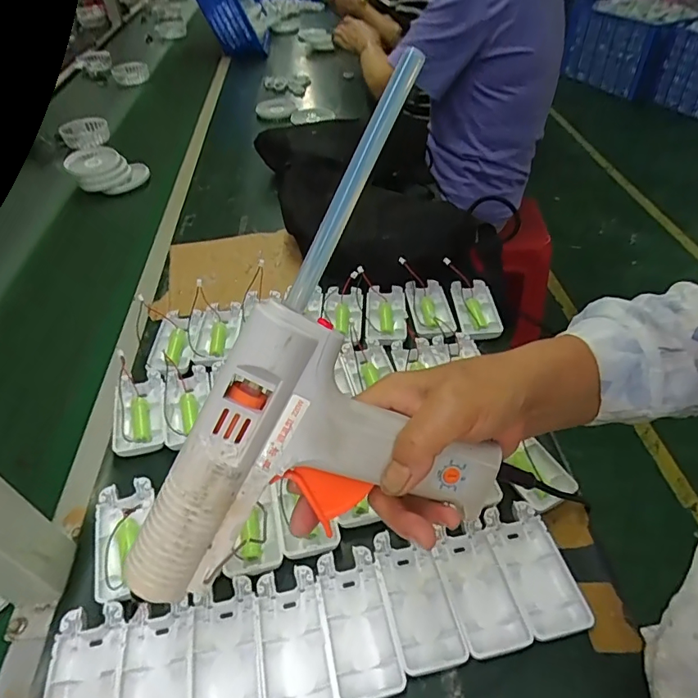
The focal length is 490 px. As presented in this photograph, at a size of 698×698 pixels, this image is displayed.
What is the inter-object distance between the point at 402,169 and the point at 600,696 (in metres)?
0.64

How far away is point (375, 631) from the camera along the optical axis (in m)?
0.34

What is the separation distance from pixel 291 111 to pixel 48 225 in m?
0.44

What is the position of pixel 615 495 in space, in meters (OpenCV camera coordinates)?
(0.639, 0.351, 1.178)

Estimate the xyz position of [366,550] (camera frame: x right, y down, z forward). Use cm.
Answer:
(1.3, 15.3, 37.1)

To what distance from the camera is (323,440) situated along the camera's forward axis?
258mm

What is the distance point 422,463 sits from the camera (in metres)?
0.25

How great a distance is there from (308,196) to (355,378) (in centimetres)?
24.1

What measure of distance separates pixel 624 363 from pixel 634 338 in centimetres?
1.7

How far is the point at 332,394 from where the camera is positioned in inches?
10.01

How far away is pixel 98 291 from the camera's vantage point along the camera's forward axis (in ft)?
2.05

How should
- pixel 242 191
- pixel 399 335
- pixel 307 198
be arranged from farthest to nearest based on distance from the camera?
1. pixel 242 191
2. pixel 307 198
3. pixel 399 335

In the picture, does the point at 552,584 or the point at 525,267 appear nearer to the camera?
the point at 552,584

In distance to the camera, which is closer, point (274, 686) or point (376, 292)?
point (274, 686)

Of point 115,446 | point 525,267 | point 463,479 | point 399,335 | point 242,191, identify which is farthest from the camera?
point 525,267

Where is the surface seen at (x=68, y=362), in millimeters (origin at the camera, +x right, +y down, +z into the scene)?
(-323, 16, 566)

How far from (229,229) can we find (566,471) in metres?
0.53

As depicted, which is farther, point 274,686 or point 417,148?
point 417,148

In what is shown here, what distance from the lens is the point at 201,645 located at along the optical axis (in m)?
0.34

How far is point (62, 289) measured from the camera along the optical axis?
62.8 centimetres

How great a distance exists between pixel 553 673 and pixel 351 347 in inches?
12.36

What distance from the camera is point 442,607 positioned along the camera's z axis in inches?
13.77

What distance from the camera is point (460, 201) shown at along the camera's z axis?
3.357 feet
